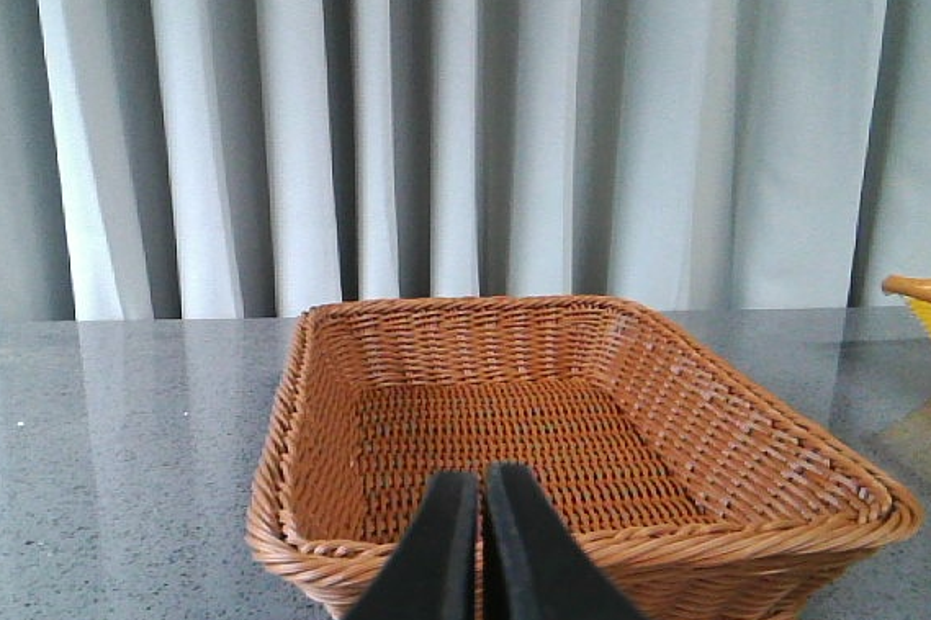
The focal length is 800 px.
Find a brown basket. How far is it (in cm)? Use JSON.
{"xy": [715, 503], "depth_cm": 39.2}
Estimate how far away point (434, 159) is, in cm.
73.7
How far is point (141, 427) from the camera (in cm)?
50.8
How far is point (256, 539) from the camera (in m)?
0.258
